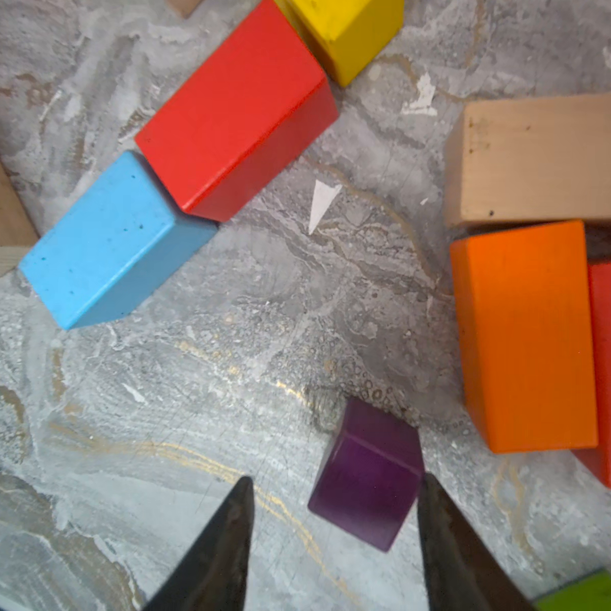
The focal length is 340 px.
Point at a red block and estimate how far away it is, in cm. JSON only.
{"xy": [252, 109], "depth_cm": 10.4}
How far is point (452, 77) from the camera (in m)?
0.119
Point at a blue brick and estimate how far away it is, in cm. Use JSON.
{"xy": [116, 247], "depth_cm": 11.5}
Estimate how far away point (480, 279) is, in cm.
9.5
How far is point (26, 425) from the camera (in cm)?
16.0
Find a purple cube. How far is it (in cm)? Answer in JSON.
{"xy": [364, 495], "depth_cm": 10.6}
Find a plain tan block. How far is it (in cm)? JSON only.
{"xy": [594, 158], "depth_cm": 8.9}
